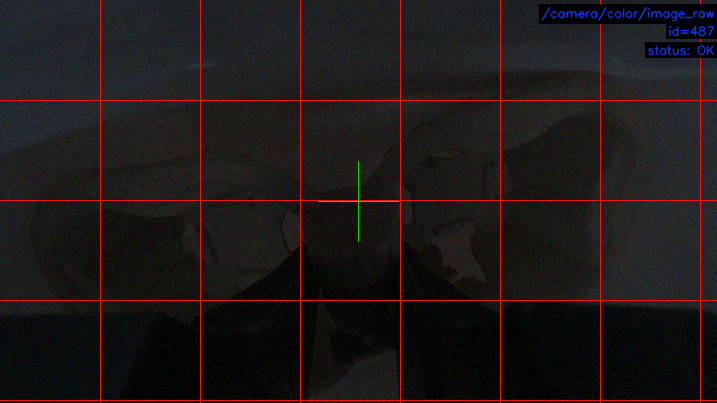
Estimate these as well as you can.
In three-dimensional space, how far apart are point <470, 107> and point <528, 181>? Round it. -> Roughly 3 inches.
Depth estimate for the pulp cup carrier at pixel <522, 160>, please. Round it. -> Roughly 6 inches.
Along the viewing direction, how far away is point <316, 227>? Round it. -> Roughly 4 inches.
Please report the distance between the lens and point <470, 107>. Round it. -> Roughly 4 inches.
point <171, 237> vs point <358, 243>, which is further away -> Point <171, 237>.
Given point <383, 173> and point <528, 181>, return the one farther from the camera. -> Point <528, 181>.
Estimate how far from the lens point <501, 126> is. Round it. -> Roughly 4 inches.
